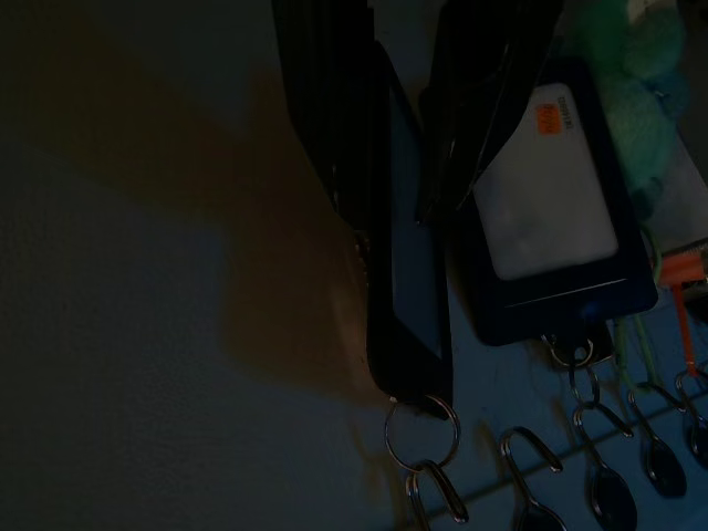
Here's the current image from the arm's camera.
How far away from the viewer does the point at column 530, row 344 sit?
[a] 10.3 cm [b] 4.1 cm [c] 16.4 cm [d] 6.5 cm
c
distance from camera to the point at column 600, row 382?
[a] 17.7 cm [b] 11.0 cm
a
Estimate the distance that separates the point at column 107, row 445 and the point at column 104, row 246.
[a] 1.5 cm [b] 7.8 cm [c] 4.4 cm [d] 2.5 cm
c
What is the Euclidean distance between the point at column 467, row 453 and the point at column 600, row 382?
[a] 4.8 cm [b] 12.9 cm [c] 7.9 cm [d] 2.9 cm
c
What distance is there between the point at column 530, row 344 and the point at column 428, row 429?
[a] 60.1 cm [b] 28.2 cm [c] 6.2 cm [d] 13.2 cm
c
